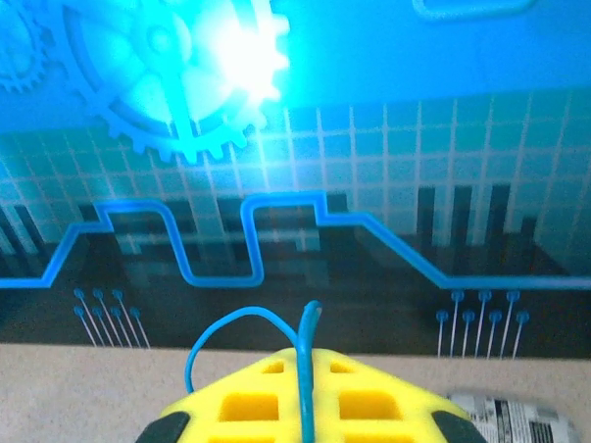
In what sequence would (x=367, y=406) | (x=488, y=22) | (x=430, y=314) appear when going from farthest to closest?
(x=430, y=314) > (x=488, y=22) > (x=367, y=406)

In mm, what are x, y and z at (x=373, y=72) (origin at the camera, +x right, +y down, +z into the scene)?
(84, -161, 412)

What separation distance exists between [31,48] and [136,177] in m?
0.187

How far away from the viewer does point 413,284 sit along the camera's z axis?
0.539 meters

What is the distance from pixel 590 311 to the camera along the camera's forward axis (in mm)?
514

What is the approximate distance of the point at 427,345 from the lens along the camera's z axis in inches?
23.22

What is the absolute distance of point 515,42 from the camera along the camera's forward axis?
0.375m

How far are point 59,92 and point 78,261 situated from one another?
26.7 cm

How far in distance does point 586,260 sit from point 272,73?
1.490 ft

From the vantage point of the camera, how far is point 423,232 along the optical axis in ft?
1.628

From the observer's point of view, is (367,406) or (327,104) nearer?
(367,406)

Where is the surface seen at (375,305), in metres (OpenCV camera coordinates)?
(0.120, 0.125, 0.567)

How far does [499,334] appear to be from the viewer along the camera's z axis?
0.559 meters

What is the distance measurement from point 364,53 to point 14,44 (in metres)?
0.412

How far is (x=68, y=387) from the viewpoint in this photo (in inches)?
25.11

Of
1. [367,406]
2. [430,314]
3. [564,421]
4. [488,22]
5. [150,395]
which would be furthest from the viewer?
[150,395]

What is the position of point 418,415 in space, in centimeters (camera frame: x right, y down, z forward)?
(2.0, 3.1, 6.1)

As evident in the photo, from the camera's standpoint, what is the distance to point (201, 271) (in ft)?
1.930

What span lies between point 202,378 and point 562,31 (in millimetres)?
654

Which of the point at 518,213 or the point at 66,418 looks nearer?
the point at 518,213

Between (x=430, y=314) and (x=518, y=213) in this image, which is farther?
(x=430, y=314)

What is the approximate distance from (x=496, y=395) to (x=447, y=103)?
0.408 m

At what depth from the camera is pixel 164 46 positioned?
1.430 feet
